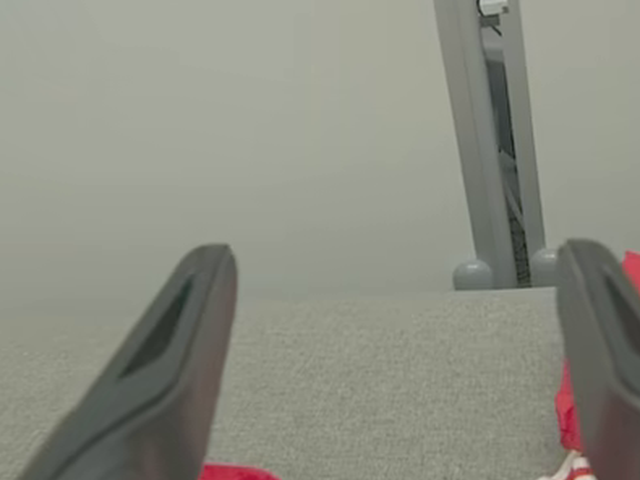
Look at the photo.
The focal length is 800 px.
Comparing pixel (x=362, y=321) and pixel (x=496, y=111), the smaller distance from the camera belongs to pixel (x=362, y=321).
Comparing pixel (x=598, y=185) and pixel (x=76, y=339), the smaller distance from the camera belongs to pixel (x=76, y=339).
From where the picture was taken, pixel (x=323, y=106) is about 732 mm away.
